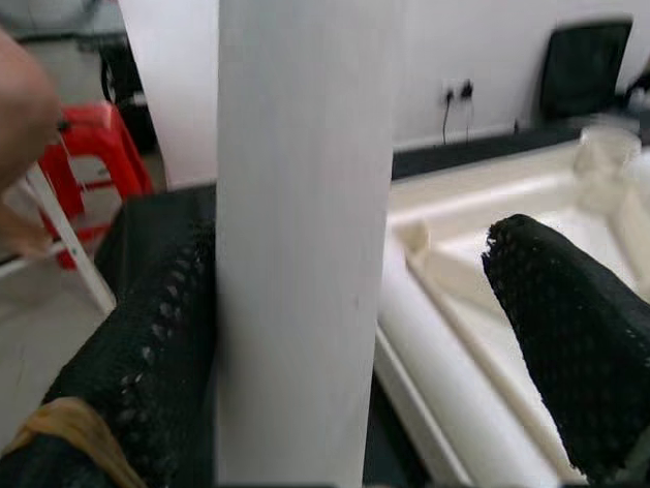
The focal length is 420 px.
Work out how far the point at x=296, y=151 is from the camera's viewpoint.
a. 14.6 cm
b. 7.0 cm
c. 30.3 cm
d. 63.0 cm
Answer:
b
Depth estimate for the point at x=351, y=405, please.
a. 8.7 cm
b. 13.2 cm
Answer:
a
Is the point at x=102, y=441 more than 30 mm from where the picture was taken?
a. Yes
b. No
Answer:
a
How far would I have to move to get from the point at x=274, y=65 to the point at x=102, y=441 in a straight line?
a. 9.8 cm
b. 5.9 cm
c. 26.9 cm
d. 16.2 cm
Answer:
b
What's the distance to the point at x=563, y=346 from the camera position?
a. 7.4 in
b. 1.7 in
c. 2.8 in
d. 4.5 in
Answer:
c
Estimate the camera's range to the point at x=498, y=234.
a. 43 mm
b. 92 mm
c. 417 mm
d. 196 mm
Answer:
b
